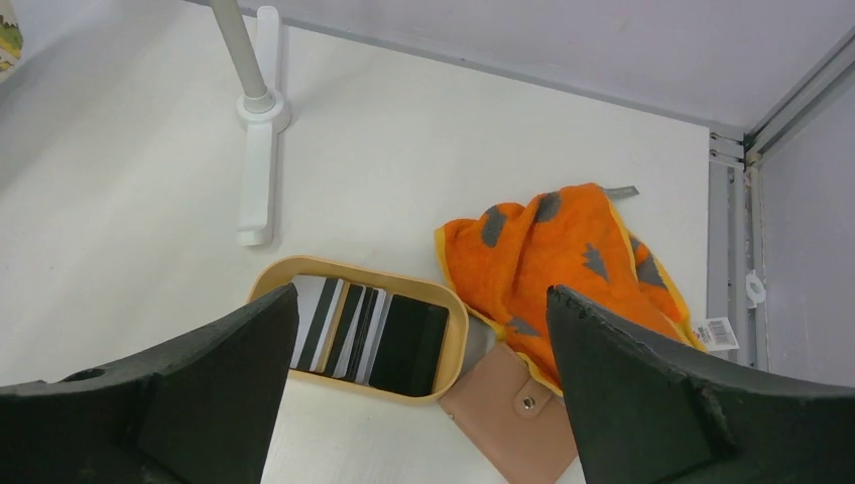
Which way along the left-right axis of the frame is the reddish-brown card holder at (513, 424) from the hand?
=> right
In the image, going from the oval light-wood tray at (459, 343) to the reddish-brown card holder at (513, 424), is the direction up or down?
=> down
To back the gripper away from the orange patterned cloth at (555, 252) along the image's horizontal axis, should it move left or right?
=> left
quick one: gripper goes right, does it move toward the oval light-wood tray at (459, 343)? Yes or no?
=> yes
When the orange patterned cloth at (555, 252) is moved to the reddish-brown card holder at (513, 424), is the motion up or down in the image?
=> down
